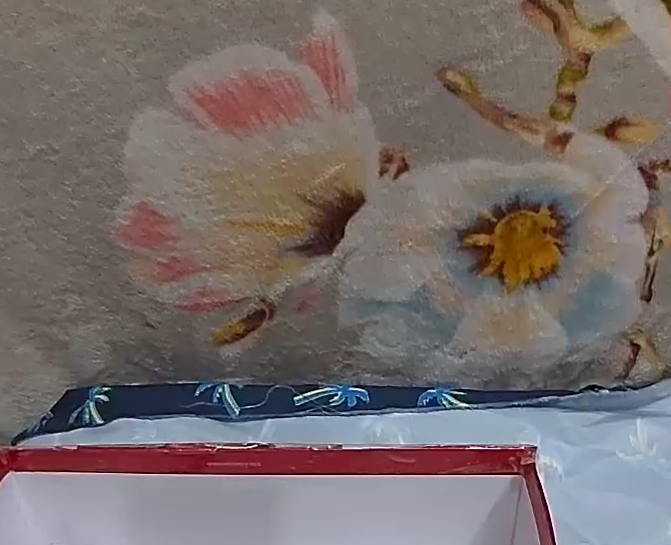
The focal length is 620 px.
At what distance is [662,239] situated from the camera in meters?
0.38

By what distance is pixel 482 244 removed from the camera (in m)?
0.39

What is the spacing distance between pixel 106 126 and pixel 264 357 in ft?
0.68

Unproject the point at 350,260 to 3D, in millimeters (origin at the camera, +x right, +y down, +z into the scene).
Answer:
(10, -8, 410)

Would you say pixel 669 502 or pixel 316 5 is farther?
pixel 669 502

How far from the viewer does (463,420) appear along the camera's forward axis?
40.8 centimetres

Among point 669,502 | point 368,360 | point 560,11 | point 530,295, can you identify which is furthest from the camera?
point 368,360

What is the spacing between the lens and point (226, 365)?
0.46 meters

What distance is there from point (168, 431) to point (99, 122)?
0.22m

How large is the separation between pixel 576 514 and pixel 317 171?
268 mm

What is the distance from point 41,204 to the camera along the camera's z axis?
38.6cm

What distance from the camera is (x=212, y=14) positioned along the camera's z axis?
0.32m

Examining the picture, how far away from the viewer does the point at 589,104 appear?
336mm

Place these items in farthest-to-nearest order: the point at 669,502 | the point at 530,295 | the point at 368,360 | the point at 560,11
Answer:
1. the point at 368,360
2. the point at 530,295
3. the point at 669,502
4. the point at 560,11

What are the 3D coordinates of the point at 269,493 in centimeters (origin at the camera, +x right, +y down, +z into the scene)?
(-3.7, 12.3, 33.1)

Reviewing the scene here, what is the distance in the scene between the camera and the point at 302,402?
433 millimetres

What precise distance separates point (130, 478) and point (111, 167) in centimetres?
19.4

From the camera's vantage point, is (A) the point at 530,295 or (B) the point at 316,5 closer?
(B) the point at 316,5

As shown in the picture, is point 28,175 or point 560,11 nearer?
point 560,11

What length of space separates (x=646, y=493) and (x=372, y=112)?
29.4 centimetres

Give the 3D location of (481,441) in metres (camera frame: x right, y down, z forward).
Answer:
(0.098, 0.108, 0.390)

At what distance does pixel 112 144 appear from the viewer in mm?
361

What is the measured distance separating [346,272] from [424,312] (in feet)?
0.20
